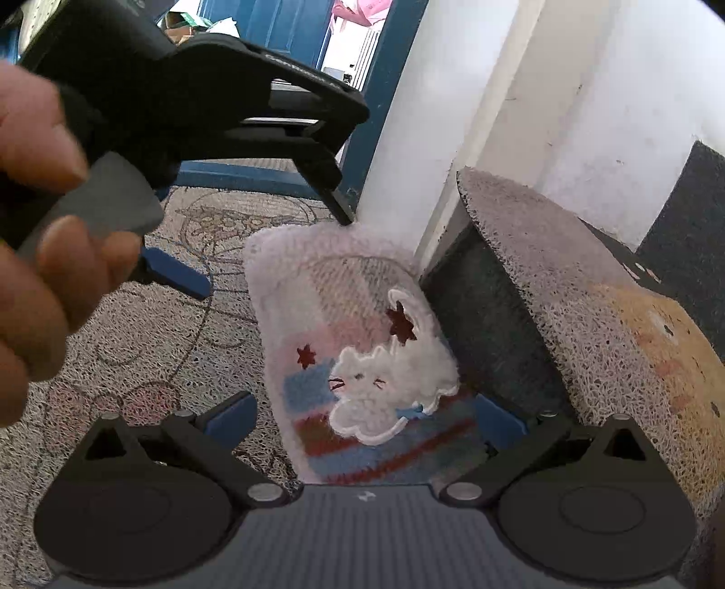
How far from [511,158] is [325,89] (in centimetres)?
13.8

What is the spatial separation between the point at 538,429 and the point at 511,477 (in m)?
0.024

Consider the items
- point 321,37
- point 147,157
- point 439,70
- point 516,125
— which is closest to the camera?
point 147,157

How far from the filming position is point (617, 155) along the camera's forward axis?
203 millimetres

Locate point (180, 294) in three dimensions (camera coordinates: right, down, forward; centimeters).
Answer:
(-13.9, -1.5, 22.8)

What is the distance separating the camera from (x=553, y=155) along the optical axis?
18.8 centimetres

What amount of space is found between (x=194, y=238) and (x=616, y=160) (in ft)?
1.256

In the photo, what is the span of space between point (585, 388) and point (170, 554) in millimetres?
142

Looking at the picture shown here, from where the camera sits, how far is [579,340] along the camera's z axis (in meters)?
0.123

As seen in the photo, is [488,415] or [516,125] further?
[516,125]

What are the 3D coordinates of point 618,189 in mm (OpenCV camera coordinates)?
(226, -111, 226)

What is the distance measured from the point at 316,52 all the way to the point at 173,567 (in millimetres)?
2728

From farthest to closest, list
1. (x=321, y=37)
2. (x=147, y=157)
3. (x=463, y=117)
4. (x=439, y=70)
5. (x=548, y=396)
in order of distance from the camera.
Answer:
(x=321, y=37) → (x=439, y=70) → (x=463, y=117) → (x=548, y=396) → (x=147, y=157)

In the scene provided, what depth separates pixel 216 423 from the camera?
0.281 feet

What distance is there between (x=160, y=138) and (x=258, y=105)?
3.5cm

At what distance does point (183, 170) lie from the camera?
1.155 ft

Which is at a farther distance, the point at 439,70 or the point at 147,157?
the point at 439,70

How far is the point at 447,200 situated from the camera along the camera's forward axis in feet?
0.707

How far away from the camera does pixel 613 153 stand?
0.202 metres

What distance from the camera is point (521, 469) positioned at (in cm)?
6.3

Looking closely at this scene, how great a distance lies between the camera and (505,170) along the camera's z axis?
7.46 inches

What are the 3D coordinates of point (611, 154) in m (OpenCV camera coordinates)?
(0.203, -0.132, 0.202)
